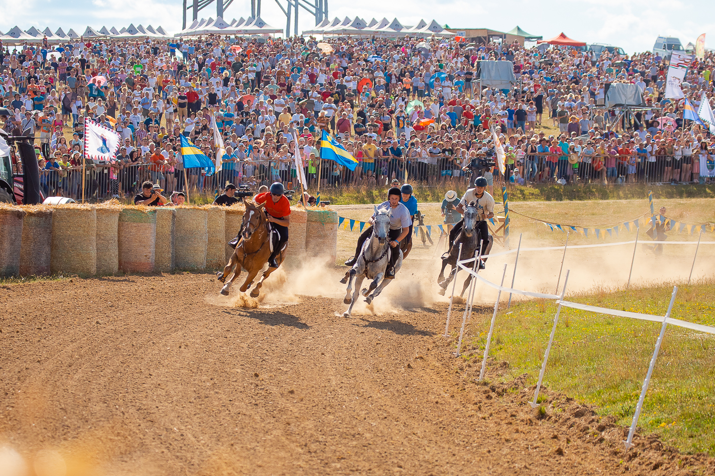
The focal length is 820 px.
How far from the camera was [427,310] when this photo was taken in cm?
1696

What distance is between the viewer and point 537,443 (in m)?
8.23

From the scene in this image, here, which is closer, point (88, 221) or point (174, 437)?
point (174, 437)

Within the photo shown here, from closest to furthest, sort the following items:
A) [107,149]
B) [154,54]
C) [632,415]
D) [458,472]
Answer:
[458,472] → [632,415] → [107,149] → [154,54]

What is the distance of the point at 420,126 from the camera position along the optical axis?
33117 millimetres

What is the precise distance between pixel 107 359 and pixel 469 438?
15.4 feet

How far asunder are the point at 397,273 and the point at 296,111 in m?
14.4

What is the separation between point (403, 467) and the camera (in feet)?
23.5

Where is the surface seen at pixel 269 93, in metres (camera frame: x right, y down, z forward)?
(-3.64, -6.00, 34.52)

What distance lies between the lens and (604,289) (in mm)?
18192

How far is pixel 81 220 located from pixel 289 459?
11433mm

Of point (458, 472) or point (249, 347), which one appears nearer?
point (458, 472)

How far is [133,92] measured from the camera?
33.9 metres

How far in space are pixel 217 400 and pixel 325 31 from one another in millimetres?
43505

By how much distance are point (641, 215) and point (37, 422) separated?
26.3 m

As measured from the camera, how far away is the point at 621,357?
1046cm

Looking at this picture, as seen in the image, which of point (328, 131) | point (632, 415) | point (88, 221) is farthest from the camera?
point (328, 131)

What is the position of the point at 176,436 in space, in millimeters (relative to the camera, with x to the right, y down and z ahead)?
(-1641, 1806, 7526)

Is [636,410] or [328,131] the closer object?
[636,410]

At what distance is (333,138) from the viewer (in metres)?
24.3

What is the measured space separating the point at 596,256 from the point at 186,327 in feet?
48.9

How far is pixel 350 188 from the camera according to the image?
29835mm

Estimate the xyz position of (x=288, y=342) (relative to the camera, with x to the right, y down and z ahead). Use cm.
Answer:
(-103, 157, 1235)
